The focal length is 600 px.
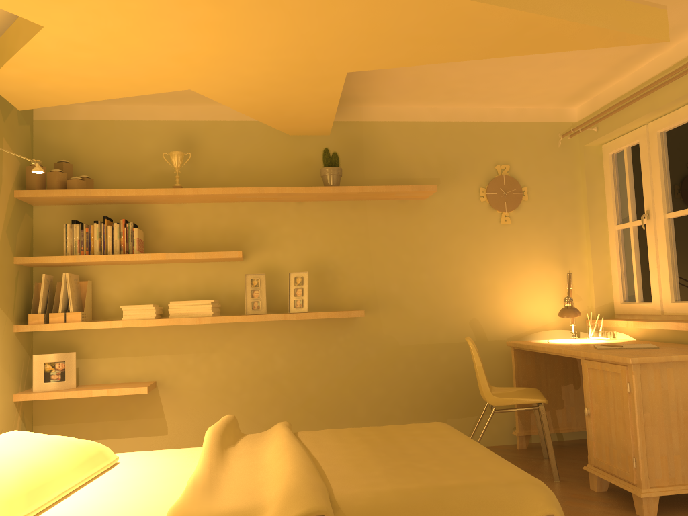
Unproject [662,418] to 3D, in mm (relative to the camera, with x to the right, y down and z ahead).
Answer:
(1476, 742, 2758)

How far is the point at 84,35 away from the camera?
2432mm

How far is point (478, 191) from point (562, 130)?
0.81 m

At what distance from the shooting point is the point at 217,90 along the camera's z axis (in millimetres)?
3098

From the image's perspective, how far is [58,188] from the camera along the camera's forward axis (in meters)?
3.62

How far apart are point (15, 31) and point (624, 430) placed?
329cm

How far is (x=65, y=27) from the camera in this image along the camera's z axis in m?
2.36

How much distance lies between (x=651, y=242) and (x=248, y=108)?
266 centimetres

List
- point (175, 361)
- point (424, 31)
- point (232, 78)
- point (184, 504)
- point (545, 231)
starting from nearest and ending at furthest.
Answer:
point (184, 504) → point (424, 31) → point (232, 78) → point (175, 361) → point (545, 231)

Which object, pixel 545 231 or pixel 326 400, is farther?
pixel 545 231

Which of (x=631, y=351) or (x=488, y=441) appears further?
(x=488, y=441)

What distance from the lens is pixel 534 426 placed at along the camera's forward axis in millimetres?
4006

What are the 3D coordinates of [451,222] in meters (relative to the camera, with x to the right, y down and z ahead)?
(0.76, -0.25, 4.22)

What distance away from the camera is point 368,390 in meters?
4.04

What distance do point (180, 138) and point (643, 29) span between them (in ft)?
9.16

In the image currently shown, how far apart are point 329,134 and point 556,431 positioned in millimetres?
2507

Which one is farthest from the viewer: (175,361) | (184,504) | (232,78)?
(175,361)

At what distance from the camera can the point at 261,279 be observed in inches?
152

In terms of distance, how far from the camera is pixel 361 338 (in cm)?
406

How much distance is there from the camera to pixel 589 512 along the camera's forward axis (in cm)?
279

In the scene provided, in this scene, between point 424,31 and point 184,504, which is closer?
point 184,504

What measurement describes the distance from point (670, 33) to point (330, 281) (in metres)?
2.46

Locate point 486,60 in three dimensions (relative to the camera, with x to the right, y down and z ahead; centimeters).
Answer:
(83, -115, 348)
